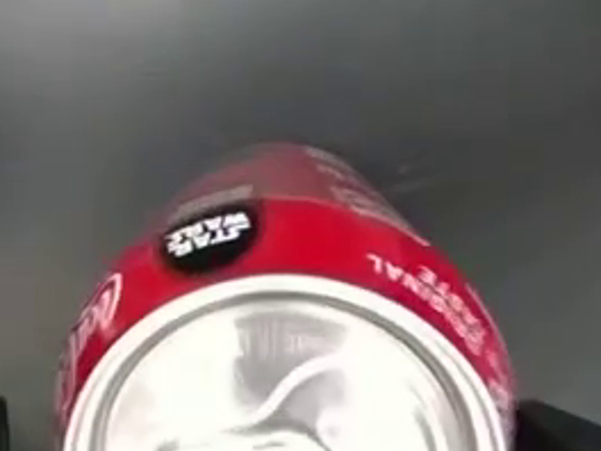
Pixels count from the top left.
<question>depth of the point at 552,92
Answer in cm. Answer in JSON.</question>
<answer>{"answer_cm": 20.6}</answer>
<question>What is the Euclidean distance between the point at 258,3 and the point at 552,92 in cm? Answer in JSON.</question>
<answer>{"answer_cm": 8.0}</answer>
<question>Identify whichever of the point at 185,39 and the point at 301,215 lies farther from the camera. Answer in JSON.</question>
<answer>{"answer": "point at 185,39"}</answer>
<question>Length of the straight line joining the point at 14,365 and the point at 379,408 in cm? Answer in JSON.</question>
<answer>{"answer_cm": 17.0}</answer>
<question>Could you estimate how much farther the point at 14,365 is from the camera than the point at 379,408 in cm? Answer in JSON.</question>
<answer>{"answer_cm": 13.6}</answer>
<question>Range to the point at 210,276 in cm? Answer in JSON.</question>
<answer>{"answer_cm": 8.5}</answer>
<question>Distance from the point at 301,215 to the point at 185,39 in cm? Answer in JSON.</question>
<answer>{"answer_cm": 12.2}</answer>
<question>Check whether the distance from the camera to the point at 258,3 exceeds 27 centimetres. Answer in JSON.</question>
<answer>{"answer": false}</answer>
